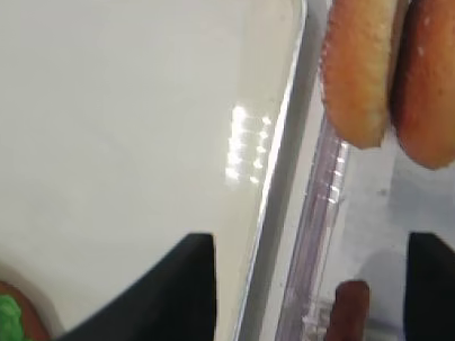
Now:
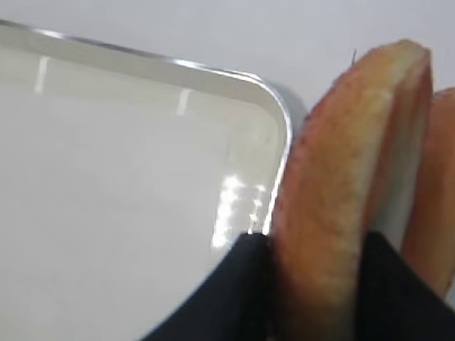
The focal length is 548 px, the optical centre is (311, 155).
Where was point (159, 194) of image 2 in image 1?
[177, 74]
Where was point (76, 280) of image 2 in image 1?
[102, 159]
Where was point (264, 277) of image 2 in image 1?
on the gripper
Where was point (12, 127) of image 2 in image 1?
[29, 12]
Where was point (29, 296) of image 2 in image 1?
[59, 175]
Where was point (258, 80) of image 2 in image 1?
out of view
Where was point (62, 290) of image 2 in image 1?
[90, 169]
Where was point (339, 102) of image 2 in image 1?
moved
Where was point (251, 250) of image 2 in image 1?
on the gripper
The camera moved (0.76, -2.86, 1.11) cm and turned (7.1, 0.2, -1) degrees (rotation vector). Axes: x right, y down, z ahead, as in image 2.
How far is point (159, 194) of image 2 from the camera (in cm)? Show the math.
Same point in image 1: (177, 74)
Lens distortion: small
Corrected for the turn = (177, 74) rotated by (-7.1, -0.2, 1) degrees = (177, 140)
Disparity in y = 140 − 194 = -54 px
Pixels from centre = 140 − 155 = -15 px
Depth = (focal length × move down − pixels from centre × move ahead) / disparity = (548 × (-2.86) − (-15) × 1.11) / (-54) = (-1567.28 − (-16.65)) / (-54) = -1550.63 / (-54) = 28.7 cm
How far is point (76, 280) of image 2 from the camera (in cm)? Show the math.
Same point in image 1: (102, 159)
Lens distortion: small
Corrected for the turn = (102, 159) rotated by (-7.1, -0.2, 1) degrees = (97, 224)
Disparity in y = 224 − 280 = -56 px
Pixels from centre = 224 − 155 = 69 px
Depth = (focal length × move down − pixels from centre × move ahead) / disparity = (548 × (-2.86) − 69 × 1.11) / (-56) = (-1567.28 − 76.59) / (-56) = -1643.87 / (-56) = 29.4 cm
